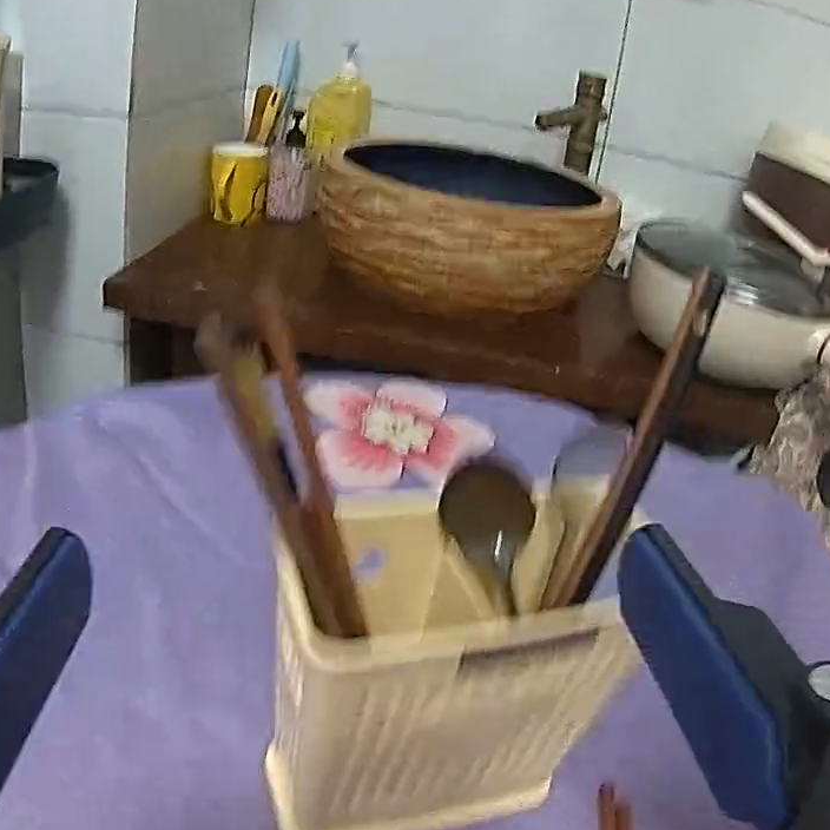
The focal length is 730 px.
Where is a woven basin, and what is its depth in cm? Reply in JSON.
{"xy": [447, 230], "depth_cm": 73.5}
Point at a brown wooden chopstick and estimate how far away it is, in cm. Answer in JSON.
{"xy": [618, 827], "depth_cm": 27.0}
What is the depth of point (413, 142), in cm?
102.2
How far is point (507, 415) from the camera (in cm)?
62.2
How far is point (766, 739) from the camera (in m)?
0.06
